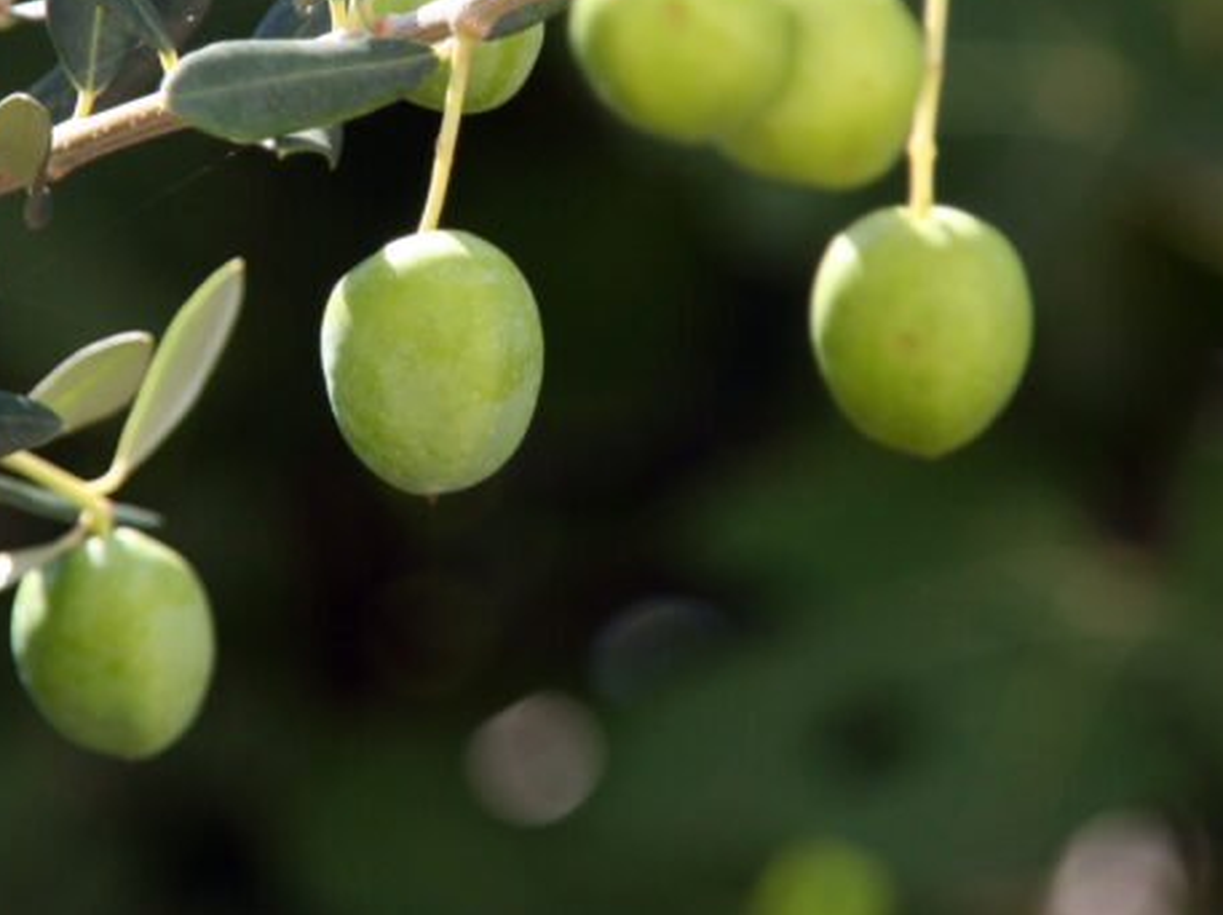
sensor-to-green olive at pixel [434, 362] distance: 36 centimeters
true width of the green olive at pixel [434, 362]: 2 centimeters
